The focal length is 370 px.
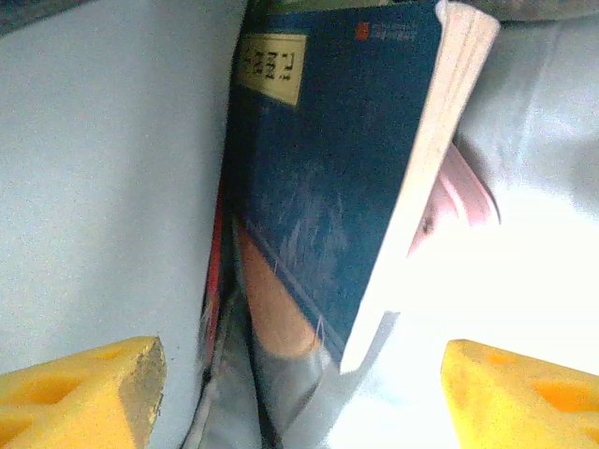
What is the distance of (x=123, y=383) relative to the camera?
0.074 m

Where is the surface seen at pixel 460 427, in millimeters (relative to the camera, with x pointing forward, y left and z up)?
(85, -38, -47)

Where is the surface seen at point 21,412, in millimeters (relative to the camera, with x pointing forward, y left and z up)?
(59, 44, -30)

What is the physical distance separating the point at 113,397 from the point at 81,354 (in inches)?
0.59

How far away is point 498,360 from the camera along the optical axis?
7.8cm

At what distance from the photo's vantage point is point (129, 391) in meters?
0.077

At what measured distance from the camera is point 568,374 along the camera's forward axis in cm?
7.1

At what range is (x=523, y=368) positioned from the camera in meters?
0.074

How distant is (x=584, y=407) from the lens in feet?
0.219

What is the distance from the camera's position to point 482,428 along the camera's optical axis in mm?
75

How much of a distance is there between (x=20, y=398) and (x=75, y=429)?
16mm

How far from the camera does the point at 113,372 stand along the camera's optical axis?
0.072 meters

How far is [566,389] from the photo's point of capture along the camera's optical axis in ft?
0.228

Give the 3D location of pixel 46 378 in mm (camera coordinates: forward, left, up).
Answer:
(71, 49, -30)
